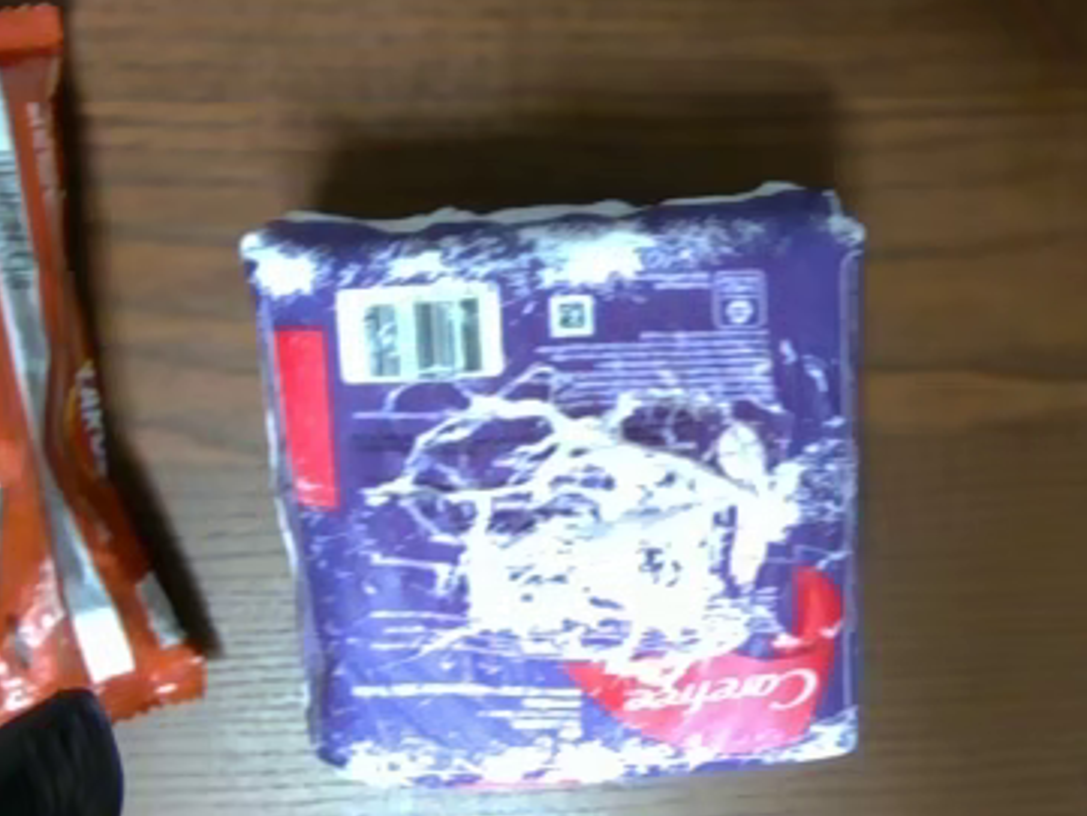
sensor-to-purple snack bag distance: 193 mm
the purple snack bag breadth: 121 mm
